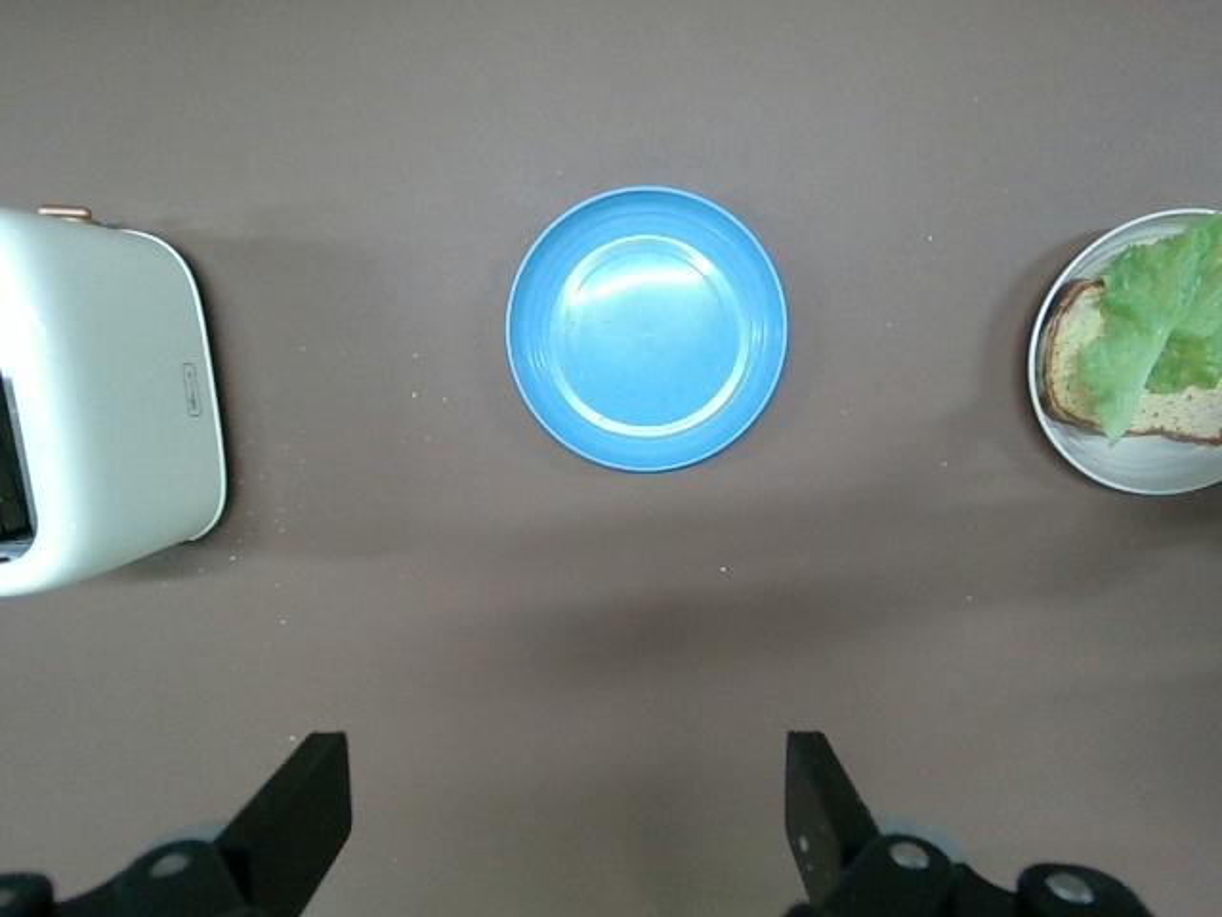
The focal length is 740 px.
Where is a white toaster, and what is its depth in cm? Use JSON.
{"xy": [111, 449], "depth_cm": 44.1}
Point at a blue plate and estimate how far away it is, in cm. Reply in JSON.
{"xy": [646, 325], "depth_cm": 54.1}
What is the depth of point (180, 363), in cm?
51.0
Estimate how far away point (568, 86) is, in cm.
52.3
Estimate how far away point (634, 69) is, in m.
0.52
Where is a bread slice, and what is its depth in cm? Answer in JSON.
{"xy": [1190, 415], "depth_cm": 52.9}
